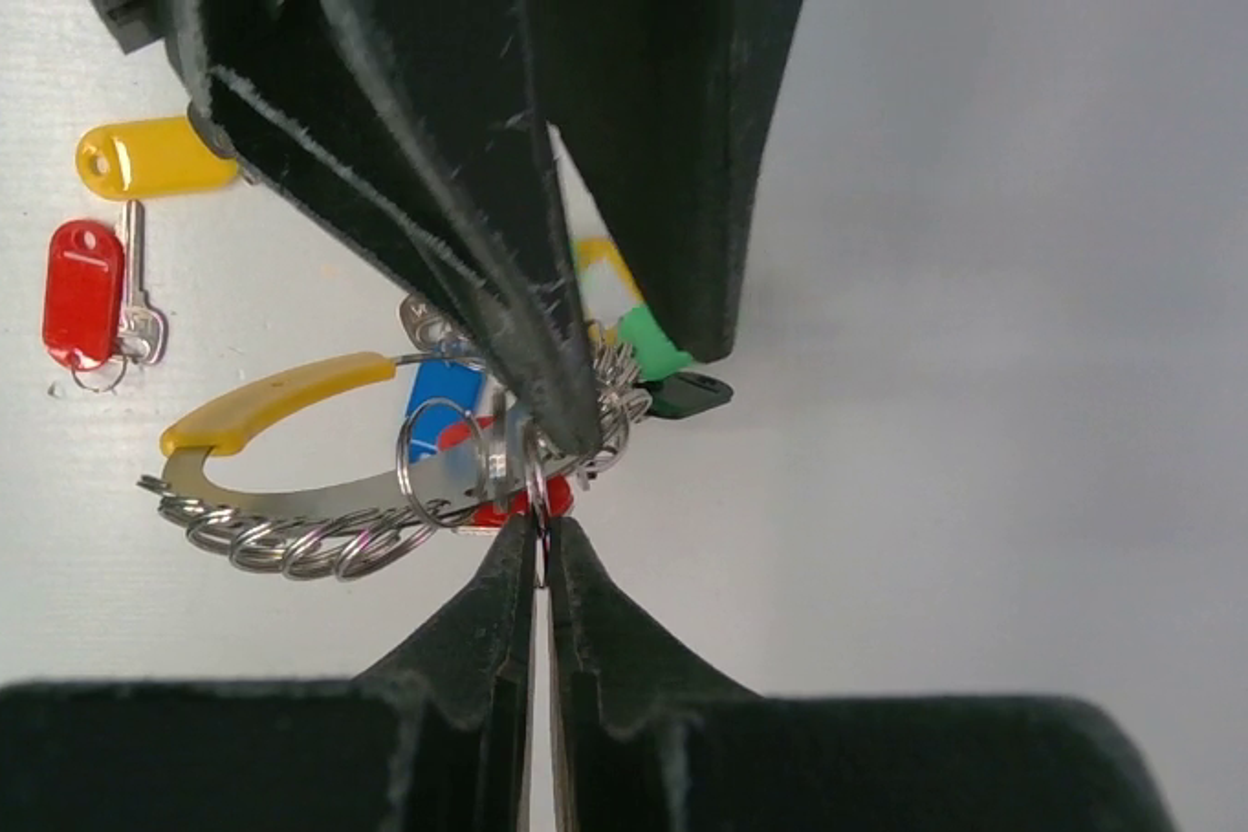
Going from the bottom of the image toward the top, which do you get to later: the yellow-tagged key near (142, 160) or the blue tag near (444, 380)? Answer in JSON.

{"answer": "the yellow-tagged key"}

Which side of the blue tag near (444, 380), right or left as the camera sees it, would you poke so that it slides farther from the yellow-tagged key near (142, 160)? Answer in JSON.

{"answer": "left"}

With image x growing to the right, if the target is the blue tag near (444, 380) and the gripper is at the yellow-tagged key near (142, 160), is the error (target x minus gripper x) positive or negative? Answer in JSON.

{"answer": "positive"}

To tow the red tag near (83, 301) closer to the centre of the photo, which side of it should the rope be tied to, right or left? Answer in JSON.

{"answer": "right"}

